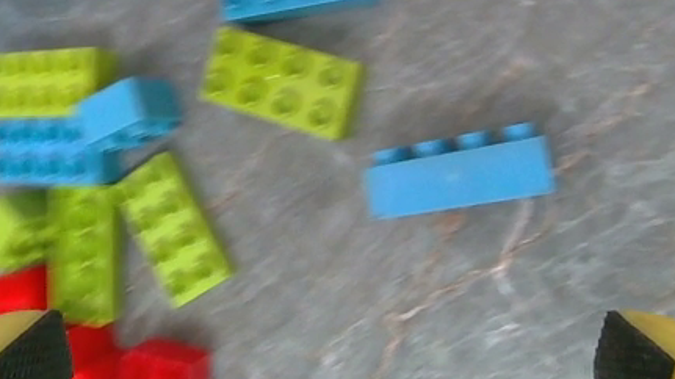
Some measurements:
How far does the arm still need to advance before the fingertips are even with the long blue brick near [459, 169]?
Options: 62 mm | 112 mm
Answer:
112 mm
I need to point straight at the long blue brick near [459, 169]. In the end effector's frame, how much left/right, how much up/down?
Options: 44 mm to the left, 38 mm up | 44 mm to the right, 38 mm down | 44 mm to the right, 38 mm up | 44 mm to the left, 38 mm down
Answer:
44 mm to the right, 38 mm down
